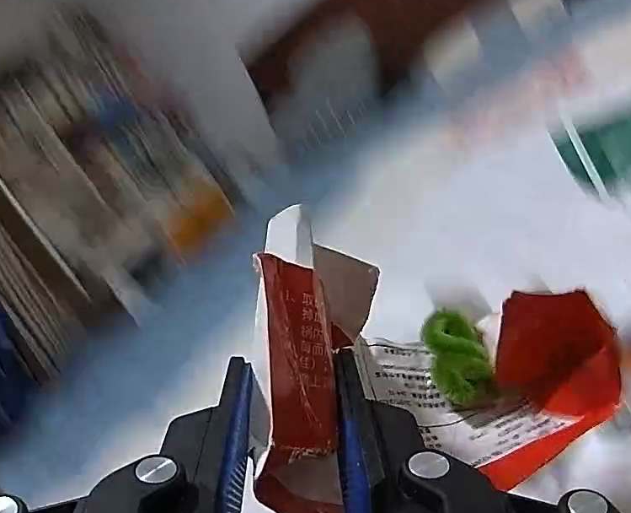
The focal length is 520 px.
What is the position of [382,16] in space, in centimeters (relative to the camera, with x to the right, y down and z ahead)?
(28.8, -98.8, 198.1)

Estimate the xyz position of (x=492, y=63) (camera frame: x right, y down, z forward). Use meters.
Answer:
(0.547, -0.586, 1.454)

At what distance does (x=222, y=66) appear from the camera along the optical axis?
2.622 metres

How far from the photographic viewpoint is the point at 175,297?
1.533 metres

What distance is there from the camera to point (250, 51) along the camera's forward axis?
97.72 inches

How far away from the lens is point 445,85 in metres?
1.659

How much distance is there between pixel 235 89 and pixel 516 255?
2450 millimetres

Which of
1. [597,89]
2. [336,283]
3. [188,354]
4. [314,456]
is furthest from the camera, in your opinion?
[188,354]

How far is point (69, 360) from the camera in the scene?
196.7cm

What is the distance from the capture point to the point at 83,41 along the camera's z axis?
8.622ft

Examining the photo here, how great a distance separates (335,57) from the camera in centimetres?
202.9

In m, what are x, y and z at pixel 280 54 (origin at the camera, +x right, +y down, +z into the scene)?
(-0.163, -0.967, 2.360)

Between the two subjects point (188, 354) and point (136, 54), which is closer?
point (188, 354)

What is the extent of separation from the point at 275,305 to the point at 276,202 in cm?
174.0

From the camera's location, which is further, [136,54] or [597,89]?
[136,54]

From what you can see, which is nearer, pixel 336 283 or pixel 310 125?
pixel 336 283

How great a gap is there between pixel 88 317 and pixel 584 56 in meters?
2.165

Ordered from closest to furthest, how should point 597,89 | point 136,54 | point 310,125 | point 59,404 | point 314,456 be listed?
1. point 314,456
2. point 597,89
3. point 59,404
4. point 310,125
5. point 136,54

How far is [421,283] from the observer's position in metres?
0.560

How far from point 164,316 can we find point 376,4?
1.508 metres

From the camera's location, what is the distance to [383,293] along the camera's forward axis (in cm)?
60.2

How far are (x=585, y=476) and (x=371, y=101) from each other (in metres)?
1.937

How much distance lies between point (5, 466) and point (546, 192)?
1.249 metres
